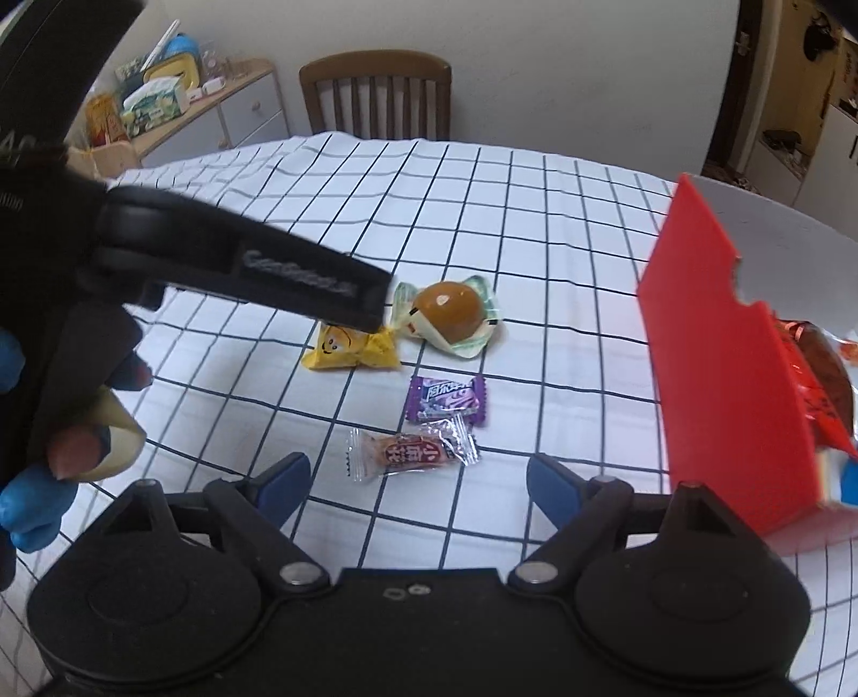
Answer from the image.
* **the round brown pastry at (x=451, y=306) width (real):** 3.8 cm
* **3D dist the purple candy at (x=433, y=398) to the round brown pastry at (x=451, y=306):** 5.4 cm
